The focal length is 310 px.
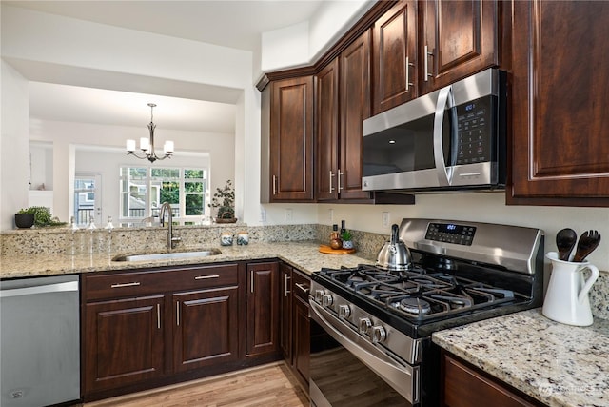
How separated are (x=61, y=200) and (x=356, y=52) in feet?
18.7

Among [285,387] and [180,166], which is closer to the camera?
[285,387]

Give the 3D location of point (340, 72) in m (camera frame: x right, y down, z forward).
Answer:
(0.25, -0.90, 2.13)

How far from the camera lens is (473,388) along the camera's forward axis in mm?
862

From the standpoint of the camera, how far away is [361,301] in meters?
1.26

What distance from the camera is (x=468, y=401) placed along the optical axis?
88 cm

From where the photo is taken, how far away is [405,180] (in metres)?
1.47

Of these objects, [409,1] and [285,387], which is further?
[285,387]

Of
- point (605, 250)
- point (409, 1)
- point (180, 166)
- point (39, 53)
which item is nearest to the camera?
point (605, 250)

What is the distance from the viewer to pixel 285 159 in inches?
101

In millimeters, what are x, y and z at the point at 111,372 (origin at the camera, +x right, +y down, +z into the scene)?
(-1224, 1070, 1965)

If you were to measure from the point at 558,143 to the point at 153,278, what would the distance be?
2.18m

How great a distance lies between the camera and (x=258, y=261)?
2.31m

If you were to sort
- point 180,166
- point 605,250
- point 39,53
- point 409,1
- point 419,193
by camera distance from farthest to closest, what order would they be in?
point 180,166 → point 39,53 → point 419,193 → point 409,1 → point 605,250

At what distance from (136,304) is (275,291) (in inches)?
36.6

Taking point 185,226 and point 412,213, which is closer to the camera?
point 412,213

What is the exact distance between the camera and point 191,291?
213cm

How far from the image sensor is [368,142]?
5.78 ft

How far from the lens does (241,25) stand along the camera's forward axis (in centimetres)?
245

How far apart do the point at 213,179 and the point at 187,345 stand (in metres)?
4.69

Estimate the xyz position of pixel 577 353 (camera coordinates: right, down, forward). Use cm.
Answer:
(75, 41, 85)

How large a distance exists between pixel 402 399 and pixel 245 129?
251cm

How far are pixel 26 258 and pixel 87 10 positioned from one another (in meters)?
1.82
